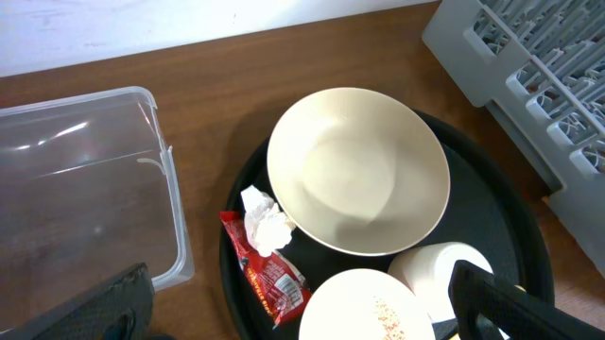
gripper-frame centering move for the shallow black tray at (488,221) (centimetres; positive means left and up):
[-22.8, -15.0]
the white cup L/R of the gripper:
right
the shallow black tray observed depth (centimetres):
37.6
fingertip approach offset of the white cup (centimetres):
14.0
